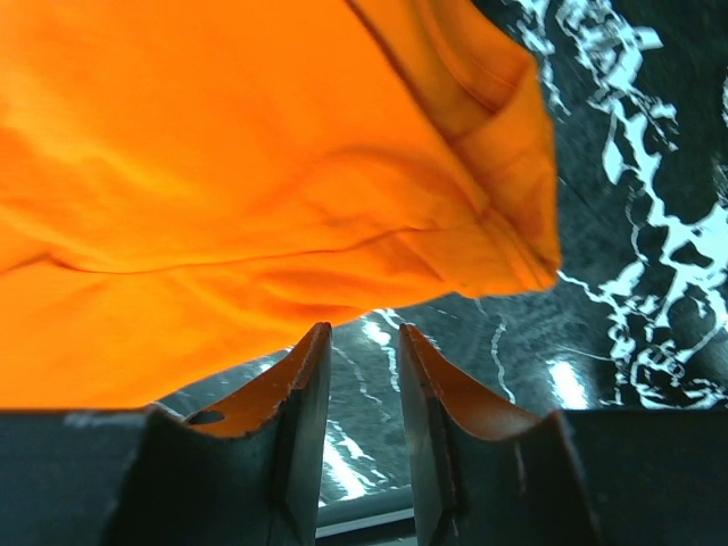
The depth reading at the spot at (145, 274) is 21.2 centimeters.
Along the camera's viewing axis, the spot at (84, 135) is 18.9 centimeters out.
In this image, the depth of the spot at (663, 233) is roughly 18.1 centimeters.
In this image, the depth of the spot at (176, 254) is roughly 20.4 centimeters.
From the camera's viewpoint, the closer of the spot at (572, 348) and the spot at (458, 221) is the spot at (458, 221).
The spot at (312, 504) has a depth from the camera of 10.4 centimeters.
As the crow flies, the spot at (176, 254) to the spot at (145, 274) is 2.3 centimeters.
